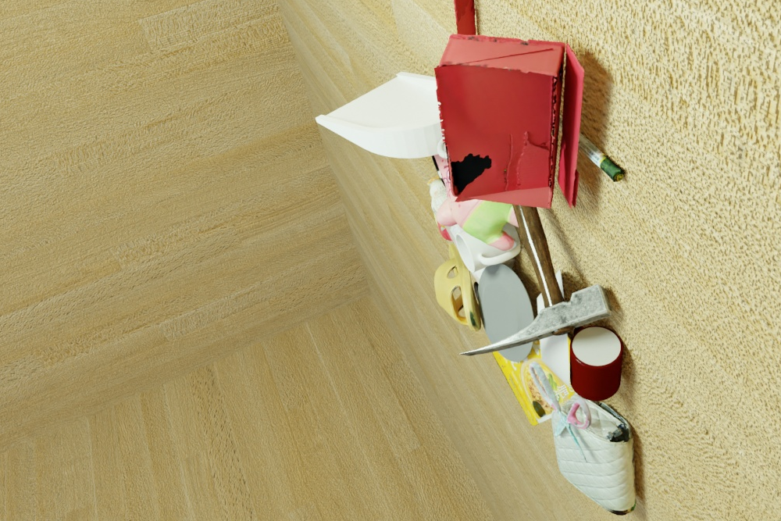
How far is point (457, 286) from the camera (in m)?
1.379
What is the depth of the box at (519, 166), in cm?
76.0
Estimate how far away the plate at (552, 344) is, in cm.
107.5
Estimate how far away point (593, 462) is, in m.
1.125
